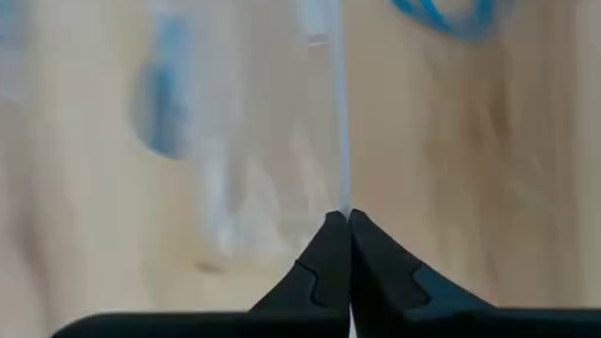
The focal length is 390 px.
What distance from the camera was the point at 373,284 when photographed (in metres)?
0.069

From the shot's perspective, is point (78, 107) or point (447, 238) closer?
point (447, 238)

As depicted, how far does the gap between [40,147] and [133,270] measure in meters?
0.102

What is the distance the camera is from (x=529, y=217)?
0.173 m

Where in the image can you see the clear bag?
(341, 199)

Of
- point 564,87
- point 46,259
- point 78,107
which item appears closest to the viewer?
point 564,87

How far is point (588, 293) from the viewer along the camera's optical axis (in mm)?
169

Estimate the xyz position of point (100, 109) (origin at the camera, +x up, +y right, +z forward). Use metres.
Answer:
(0.036, -0.122, 0.237)

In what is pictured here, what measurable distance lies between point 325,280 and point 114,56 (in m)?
0.217

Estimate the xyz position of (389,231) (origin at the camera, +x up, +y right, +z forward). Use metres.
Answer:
(-0.032, 0.045, 0.193)

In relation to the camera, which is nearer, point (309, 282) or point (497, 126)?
point (309, 282)

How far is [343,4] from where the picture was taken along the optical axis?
0.610ft

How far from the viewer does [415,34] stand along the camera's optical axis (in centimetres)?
17.8

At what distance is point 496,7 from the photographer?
166mm

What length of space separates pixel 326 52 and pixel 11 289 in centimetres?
27.8

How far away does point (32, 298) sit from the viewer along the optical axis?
0.273m

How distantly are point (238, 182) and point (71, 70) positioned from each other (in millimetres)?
130

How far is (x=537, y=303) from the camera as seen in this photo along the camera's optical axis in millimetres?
176
